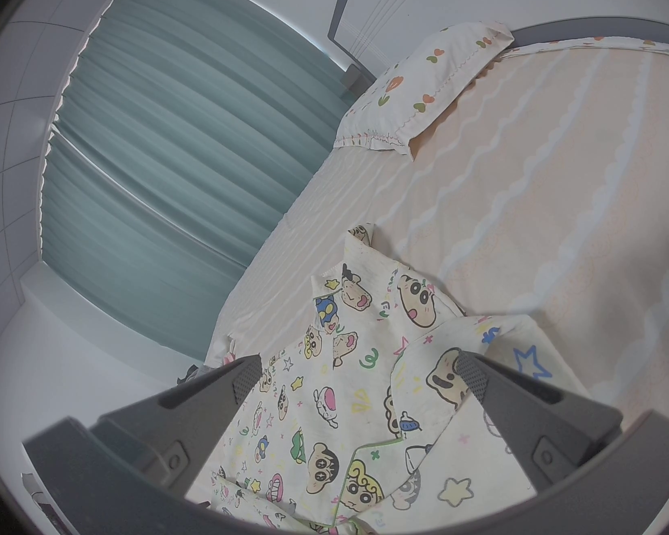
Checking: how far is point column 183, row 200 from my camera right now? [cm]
135.8
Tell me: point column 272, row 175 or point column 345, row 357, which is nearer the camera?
point column 345, row 357
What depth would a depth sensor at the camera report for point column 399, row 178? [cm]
32.7
